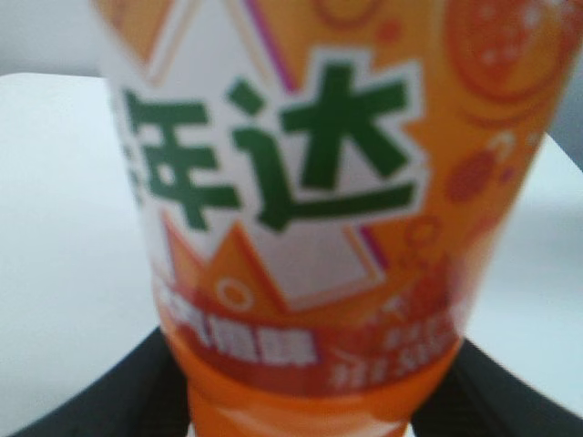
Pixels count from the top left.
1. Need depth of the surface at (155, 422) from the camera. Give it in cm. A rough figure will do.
About 8 centimetres.
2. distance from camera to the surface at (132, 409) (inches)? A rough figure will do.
It's about 3 inches away.
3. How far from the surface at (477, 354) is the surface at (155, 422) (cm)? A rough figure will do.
roughly 6 centimetres
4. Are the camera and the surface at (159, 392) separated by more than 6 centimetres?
Yes
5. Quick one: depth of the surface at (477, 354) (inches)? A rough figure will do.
About 4 inches from the camera.
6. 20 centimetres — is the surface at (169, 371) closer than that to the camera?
Yes
